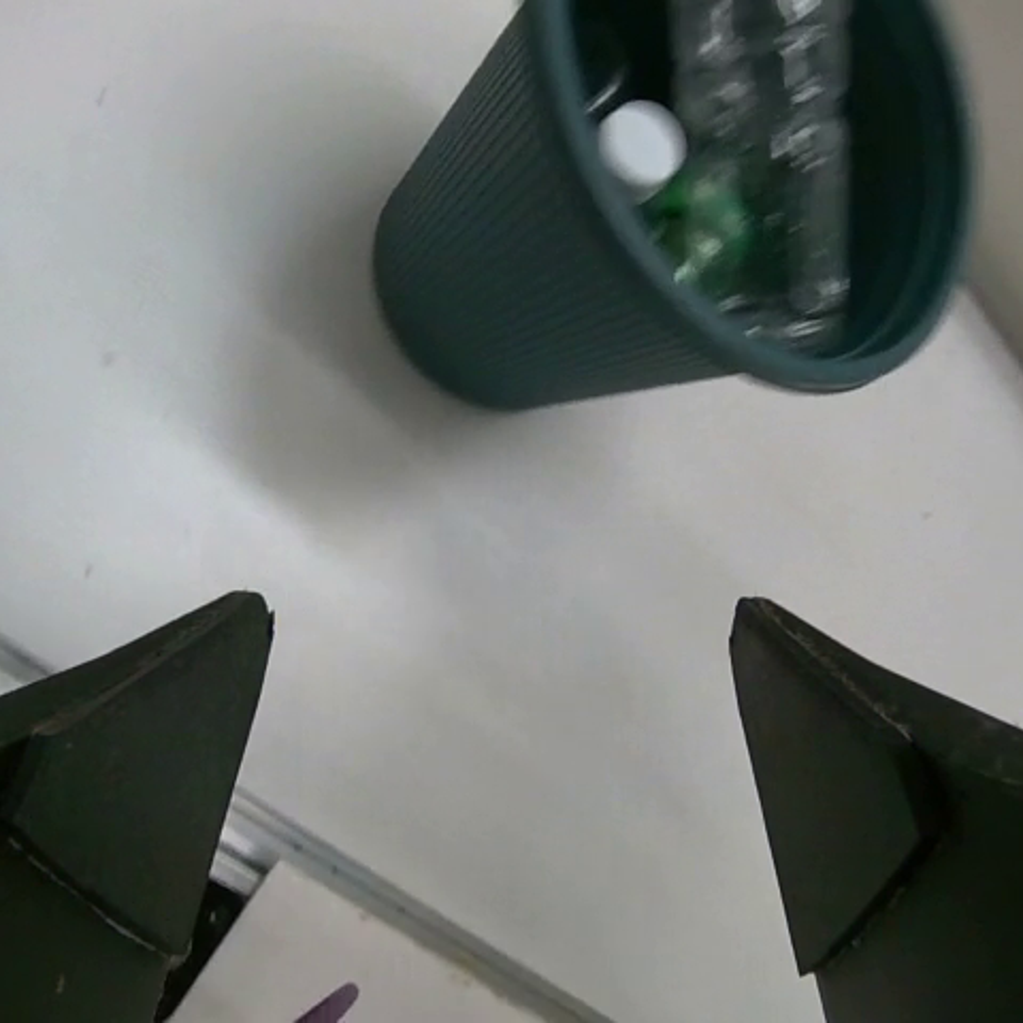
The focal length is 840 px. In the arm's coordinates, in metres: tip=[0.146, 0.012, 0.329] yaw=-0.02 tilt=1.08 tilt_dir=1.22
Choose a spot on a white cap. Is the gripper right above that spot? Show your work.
White cap: pixel (642, 143)
Going straight down, the gripper lands at: (182, 605)
Error right in the picture ≈ 0.109 m
Error up in the picture ≈ 0.165 m
Picture right, in the arm's axes = (cos(yaw), sin(yaw)) = (cos(-0.02), sin(-0.02)) = (1.000, -0.020)
Picture up, in the arm's axes = (-sin(yaw), cos(yaw)) = (0.020, 1.000)
Move = error right × picture right + error up × picture up = 0.109 × (1.000, -0.020) + 0.165 × (0.020, 1.000) = (0.112, 0.163) m
Goal = tip + move = (0.146, 0.012) + (0.112, 0.163) = (0.258, 0.175) m
Length of the move = √(0.112² + 0.163²) = 0.198 m
Lined up (within 0.02 m)? 0.198 ≥ 0.02, so no
